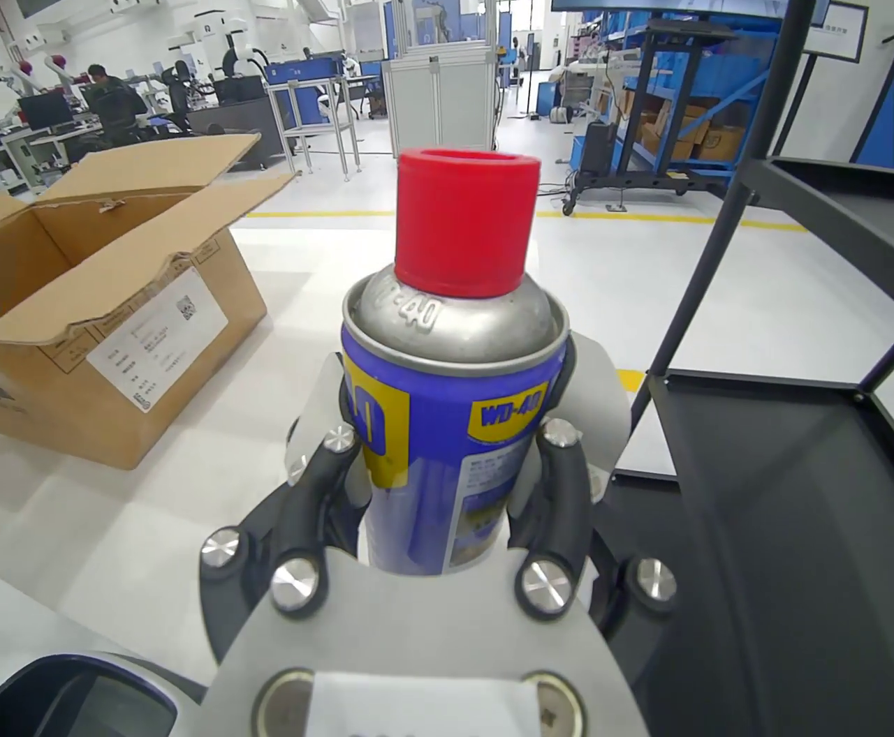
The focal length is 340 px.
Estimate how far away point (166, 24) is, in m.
3.988
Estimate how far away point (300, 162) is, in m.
3.847
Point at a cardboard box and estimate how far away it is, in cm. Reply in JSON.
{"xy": [128, 290], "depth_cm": 17.1}
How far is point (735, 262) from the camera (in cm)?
160.3
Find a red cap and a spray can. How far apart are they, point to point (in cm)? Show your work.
Red cap: at (464, 206), depth ≈ 6.8 cm
Spray can: at (455, 344), depth ≈ 7.7 cm
Difference in the image plane ≈ 2.8 cm
Depth difference = 7.7 − 6.8 = 0.9 cm
Straight-line distance = √(difference in the image plane² + depth difference²) = √(2.8² + 0.9²) = 2.9 cm
